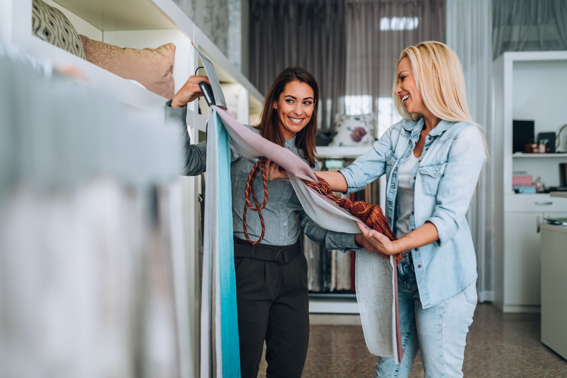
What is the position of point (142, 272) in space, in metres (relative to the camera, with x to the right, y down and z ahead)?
(-0.19, 0.11, 0.50)

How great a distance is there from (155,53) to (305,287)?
1.05 meters

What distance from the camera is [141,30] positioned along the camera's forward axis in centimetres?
154

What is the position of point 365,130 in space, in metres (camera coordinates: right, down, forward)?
(0.73, -0.52, 3.40)

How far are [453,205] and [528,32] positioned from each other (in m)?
3.92

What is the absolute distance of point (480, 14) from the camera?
4070 millimetres

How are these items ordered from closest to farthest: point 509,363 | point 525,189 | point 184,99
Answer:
point 184,99 → point 509,363 → point 525,189

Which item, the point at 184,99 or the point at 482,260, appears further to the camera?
the point at 482,260

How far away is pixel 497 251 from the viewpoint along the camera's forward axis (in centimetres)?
375

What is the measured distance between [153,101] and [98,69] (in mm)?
283

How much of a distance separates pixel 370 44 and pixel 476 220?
2213 mm

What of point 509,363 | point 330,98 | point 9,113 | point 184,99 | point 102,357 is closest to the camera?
point 9,113

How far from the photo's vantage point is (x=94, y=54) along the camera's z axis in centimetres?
130

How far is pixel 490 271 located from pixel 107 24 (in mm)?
4056

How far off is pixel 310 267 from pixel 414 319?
2.05 meters

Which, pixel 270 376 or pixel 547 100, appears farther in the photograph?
pixel 547 100

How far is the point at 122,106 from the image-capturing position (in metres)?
0.49

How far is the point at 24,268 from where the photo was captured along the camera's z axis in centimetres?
36

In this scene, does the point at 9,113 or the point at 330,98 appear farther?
the point at 330,98

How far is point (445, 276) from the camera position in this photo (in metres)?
1.19

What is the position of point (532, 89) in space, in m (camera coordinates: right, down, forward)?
(2.57, -1.02, 3.94)

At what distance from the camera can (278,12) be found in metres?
4.37

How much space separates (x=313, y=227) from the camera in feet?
4.77
